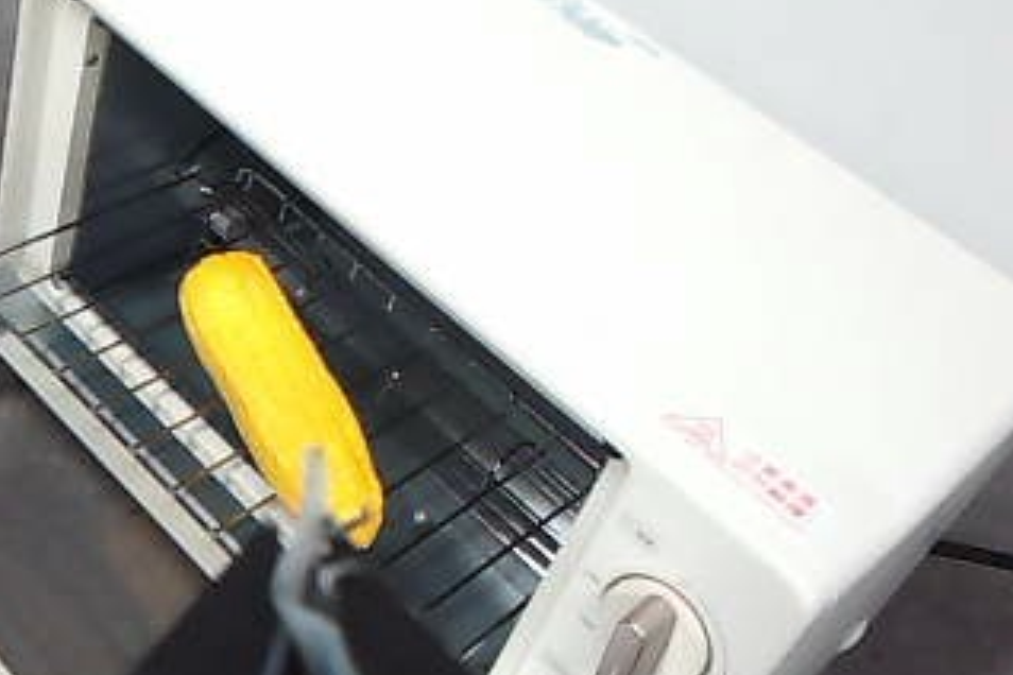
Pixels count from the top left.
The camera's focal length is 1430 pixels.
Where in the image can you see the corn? (281, 383)
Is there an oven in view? Yes
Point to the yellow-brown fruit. Not in view
